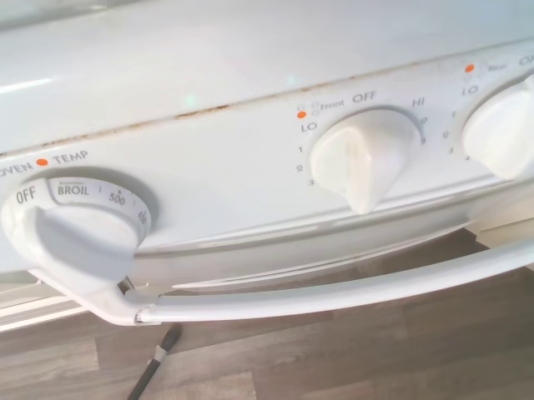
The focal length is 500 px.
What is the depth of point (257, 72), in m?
0.19
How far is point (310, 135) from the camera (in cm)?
21.9
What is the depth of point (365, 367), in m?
1.06
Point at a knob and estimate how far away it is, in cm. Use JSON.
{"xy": [360, 156], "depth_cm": 21.0}
